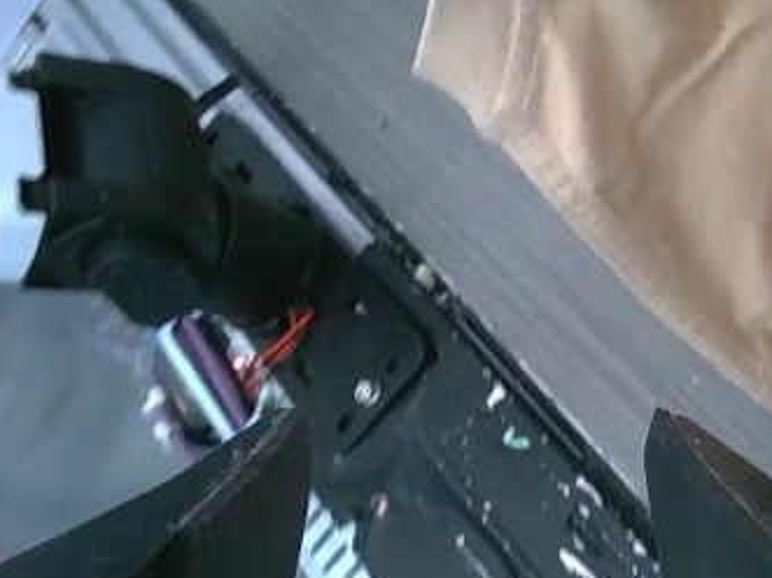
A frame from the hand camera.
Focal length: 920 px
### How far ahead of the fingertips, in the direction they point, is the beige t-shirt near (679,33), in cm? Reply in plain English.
The along-axis distance from the fingertips to the beige t-shirt near (679,33) works out to 13 centimetres.

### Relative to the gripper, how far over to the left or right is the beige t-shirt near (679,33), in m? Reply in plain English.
The lateral offset of the beige t-shirt near (679,33) from the gripper fingertips is 0.05 metres right.

